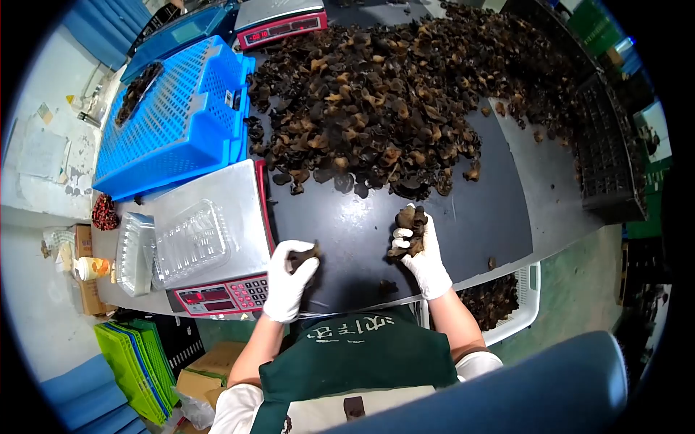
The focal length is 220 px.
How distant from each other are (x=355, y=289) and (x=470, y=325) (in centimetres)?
25.6

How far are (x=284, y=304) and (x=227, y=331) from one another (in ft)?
4.28

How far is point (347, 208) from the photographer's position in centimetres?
48.2

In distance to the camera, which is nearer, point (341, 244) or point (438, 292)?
point (438, 292)

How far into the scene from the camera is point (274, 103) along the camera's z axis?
52.2cm

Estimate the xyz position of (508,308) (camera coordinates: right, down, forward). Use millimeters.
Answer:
(799, 417, 765)

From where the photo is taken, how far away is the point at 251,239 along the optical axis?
15.05 inches

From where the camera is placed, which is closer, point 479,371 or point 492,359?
point 479,371

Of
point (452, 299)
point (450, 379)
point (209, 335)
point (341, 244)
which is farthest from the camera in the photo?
point (209, 335)

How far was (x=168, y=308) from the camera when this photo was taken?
0.46 meters

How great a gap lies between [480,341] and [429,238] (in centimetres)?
22.7

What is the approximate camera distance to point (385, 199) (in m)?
0.48

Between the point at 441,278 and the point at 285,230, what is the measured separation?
0.34 metres

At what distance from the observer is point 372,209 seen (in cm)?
48.0

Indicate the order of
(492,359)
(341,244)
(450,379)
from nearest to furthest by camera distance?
(450,379)
(492,359)
(341,244)

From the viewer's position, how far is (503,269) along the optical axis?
45.9 cm

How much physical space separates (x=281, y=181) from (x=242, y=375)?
41.6 centimetres

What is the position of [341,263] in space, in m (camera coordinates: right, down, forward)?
(0.006, 0.093, 0.471)

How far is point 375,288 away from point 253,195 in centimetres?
31.8

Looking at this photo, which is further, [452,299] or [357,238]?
[357,238]

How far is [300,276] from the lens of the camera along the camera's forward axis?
0.30 meters

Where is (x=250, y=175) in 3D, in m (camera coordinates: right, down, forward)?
(-0.168, -0.084, 0.389)

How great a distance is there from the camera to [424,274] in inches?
14.27
